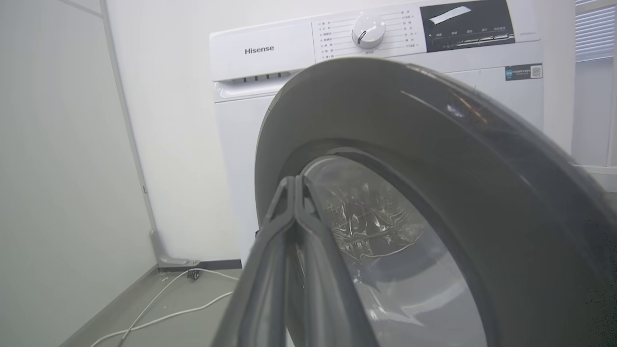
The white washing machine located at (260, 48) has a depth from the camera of 44 cm.
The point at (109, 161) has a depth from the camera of 97 cm.
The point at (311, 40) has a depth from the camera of 43 cm.
